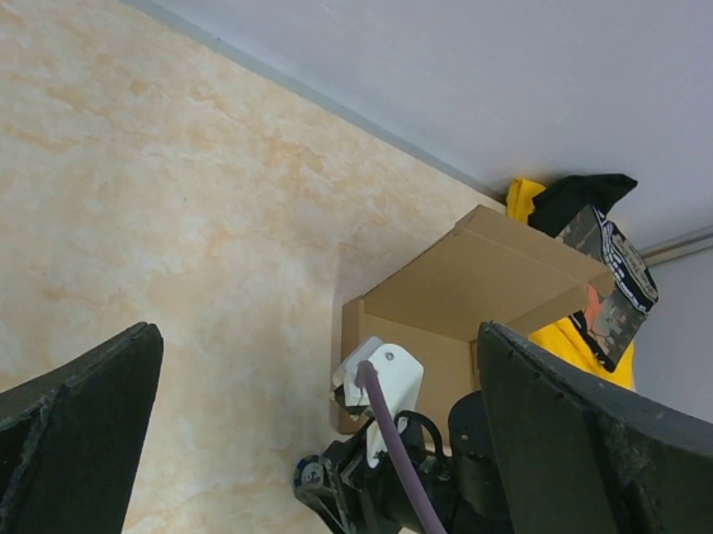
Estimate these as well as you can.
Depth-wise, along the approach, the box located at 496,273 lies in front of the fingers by 25.7 cm.
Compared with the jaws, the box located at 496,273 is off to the right.
